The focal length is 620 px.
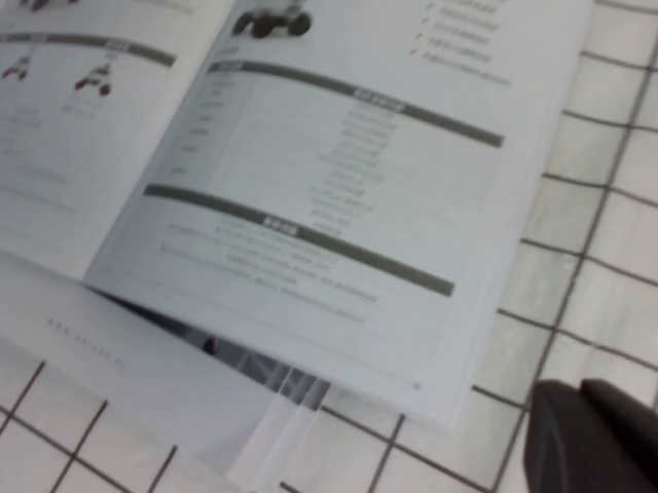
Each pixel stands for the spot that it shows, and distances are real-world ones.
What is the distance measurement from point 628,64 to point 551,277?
13.7cm

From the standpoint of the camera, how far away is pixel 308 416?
0.300 meters

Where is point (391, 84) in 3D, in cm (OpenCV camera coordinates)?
(3.6, -9.7, 34.7)

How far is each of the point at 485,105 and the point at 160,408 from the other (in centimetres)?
23.5

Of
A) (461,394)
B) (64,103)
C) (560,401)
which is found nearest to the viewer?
(560,401)

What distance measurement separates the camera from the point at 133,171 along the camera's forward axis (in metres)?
0.364

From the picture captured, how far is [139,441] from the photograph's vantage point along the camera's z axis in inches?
12.82

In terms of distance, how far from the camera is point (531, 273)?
31.5 cm

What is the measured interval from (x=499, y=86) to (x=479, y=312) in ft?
0.426

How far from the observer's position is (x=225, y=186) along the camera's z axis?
33.5 cm

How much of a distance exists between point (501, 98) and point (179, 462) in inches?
10.18

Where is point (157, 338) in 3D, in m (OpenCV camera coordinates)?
(-0.089, 0.041, 0.330)

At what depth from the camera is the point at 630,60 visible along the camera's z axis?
35.2 centimetres

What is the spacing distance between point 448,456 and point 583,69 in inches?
8.98

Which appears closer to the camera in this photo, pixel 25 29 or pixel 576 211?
pixel 576 211

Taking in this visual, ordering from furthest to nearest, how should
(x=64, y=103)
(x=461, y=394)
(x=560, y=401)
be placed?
(x=64, y=103) → (x=461, y=394) → (x=560, y=401)

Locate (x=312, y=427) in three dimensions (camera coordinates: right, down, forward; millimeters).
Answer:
(-7, 82, 305)

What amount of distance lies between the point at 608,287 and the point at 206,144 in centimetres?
22.3

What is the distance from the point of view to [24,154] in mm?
371

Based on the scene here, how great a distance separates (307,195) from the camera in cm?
32.6

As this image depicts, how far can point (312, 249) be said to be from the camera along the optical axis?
0.316 metres

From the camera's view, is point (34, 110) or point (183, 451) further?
point (34, 110)

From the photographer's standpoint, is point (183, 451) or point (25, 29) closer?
point (183, 451)
